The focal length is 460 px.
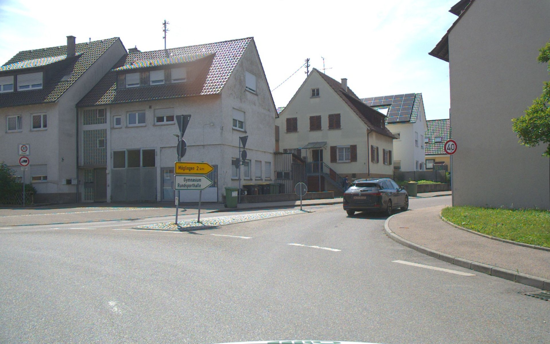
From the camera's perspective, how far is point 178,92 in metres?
28.8

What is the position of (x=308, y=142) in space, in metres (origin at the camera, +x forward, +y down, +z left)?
(40.43, -2.22, -2.51)

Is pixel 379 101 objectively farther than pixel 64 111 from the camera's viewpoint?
Yes

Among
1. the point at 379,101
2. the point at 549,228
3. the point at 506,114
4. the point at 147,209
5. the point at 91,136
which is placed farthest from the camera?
the point at 379,101

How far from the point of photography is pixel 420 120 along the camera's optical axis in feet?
172

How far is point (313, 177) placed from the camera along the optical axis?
3896 cm

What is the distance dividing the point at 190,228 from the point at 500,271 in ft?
31.4

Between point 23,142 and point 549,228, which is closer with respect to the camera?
point 549,228

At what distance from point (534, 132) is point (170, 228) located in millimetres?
10641

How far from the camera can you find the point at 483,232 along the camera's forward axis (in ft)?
37.8

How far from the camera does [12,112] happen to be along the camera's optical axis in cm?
3077

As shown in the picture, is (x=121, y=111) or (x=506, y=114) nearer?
(x=506, y=114)

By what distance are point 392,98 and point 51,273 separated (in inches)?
1917

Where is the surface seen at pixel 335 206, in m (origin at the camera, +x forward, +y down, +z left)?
(25.31, 1.94, -3.04)

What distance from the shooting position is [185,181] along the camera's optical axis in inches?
617

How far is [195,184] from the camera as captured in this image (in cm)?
1592

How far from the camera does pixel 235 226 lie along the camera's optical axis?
1567 centimetres

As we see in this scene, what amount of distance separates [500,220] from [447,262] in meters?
5.04

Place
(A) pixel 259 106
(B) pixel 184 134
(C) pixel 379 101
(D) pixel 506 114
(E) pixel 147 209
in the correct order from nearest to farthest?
(D) pixel 506 114
(E) pixel 147 209
(B) pixel 184 134
(A) pixel 259 106
(C) pixel 379 101

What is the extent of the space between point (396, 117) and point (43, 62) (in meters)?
33.3

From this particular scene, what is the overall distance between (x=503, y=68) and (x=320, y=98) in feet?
74.5

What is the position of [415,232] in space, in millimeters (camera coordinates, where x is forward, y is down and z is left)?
(12539, 1624, -3697)

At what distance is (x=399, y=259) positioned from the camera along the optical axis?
29.7ft
